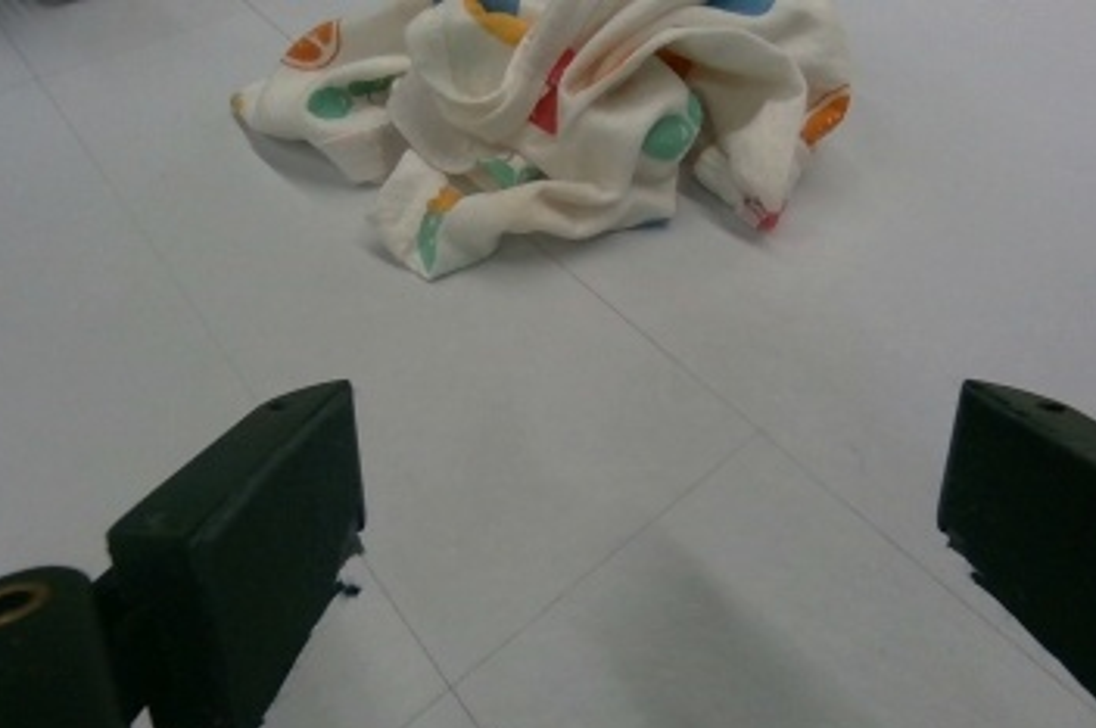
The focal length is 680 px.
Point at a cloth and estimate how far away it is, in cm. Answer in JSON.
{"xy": [527, 113], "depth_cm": 20.1}
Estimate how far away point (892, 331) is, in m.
0.193
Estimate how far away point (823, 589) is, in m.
0.148
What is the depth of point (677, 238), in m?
0.217
